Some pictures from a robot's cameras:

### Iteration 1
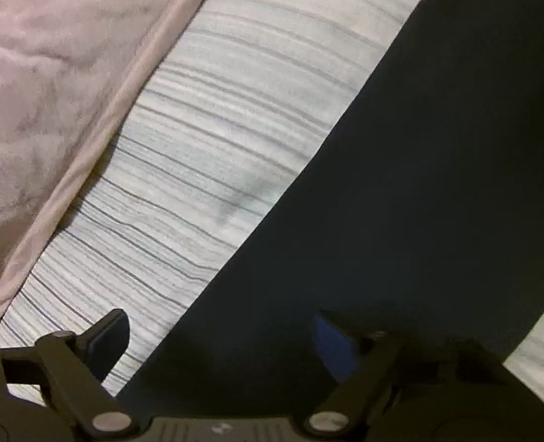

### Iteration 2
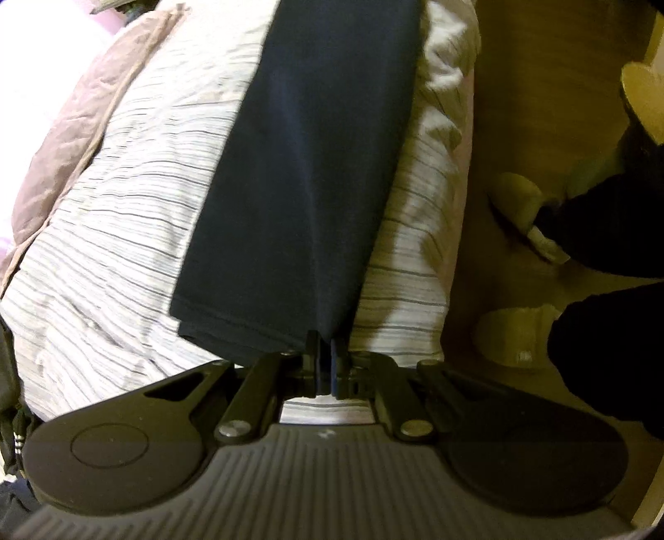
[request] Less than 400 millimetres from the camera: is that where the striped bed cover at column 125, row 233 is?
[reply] Yes
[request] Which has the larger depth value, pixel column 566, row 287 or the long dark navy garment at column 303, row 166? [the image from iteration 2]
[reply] Pixel column 566, row 287
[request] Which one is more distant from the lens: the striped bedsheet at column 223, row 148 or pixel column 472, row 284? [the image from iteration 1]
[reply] The striped bedsheet at column 223, row 148
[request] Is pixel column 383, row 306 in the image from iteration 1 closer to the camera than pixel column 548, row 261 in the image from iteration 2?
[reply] Yes
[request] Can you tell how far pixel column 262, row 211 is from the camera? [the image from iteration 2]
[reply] 201 millimetres
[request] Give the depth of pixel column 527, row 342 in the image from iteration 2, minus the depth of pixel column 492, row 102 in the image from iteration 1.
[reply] 327 millimetres
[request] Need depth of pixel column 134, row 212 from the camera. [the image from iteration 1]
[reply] 203 millimetres
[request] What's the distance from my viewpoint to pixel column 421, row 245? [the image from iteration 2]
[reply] 176 millimetres
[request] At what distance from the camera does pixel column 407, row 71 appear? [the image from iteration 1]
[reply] 189 millimetres
